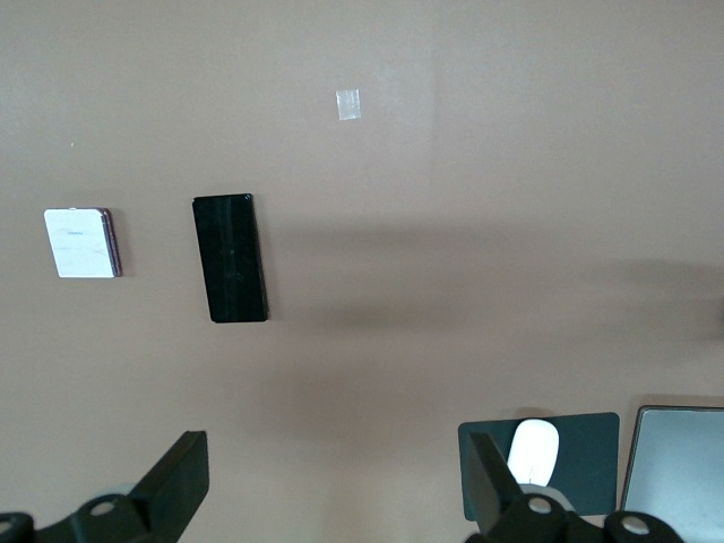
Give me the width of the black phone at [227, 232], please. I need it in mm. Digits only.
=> 74
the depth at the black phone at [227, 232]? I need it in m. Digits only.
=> 0.518
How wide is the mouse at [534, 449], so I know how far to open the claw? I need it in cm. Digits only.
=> 5.9
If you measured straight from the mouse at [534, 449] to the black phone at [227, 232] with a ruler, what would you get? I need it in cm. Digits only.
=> 47.4
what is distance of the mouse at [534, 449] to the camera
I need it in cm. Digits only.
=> 56.6
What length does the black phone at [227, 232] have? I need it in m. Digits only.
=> 0.155
